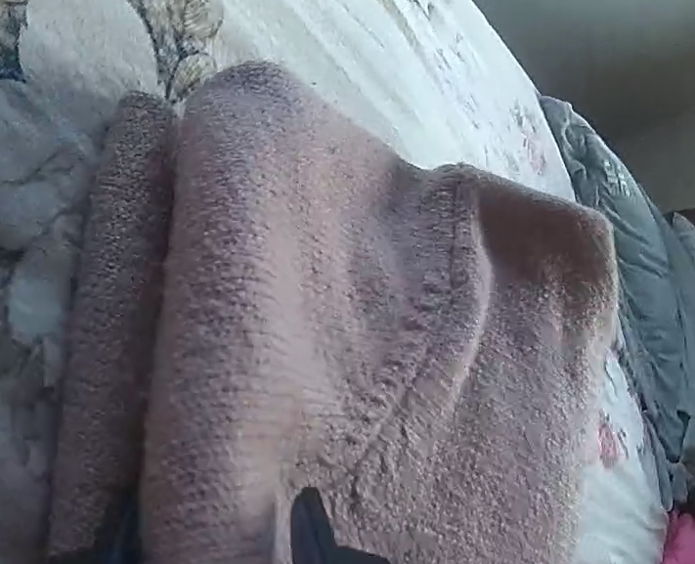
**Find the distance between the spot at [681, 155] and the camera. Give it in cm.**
Its depth is about 192.0 cm.

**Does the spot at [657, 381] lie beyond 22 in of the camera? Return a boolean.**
True

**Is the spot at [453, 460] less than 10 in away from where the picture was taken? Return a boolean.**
True

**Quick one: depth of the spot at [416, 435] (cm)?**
The depth is 15.1 cm.

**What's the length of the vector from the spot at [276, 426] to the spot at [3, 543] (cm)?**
That's roughly 6.4 cm.

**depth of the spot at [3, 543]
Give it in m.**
I'd say 0.101 m.

